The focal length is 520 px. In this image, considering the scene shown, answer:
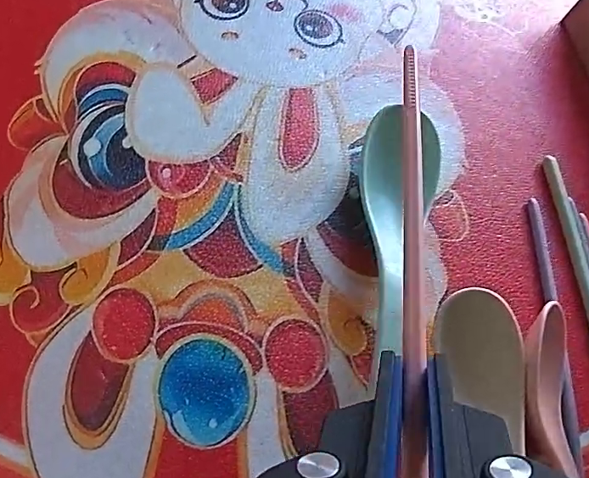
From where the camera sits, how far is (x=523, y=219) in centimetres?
24.9

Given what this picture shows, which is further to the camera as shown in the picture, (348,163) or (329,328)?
(348,163)

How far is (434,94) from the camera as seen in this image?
10.57 inches

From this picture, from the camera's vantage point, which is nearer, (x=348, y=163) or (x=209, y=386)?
(x=209, y=386)

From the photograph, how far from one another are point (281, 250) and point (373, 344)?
0.052 m

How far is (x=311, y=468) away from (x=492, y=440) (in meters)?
0.034

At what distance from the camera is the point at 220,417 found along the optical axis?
180 mm

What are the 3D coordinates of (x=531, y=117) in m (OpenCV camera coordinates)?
(0.139, -0.074, 0.283)

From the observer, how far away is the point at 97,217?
198 mm

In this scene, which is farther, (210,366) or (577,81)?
(577,81)

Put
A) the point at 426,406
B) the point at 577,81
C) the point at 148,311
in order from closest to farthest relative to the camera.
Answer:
the point at 426,406
the point at 148,311
the point at 577,81

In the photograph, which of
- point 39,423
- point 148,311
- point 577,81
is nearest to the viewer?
point 39,423

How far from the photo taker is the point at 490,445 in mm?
86

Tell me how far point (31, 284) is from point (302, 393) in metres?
0.111

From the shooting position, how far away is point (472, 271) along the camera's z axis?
228mm

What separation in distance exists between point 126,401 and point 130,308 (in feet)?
0.112

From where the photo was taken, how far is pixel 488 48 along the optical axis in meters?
0.299

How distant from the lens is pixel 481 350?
193mm

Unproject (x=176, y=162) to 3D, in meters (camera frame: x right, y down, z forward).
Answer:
(-0.051, -0.032, 0.217)

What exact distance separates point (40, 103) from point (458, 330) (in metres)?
0.205

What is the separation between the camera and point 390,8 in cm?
29.0

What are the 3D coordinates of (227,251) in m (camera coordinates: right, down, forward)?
(-0.027, 0.005, 0.206)

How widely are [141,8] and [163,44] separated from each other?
2.9 cm
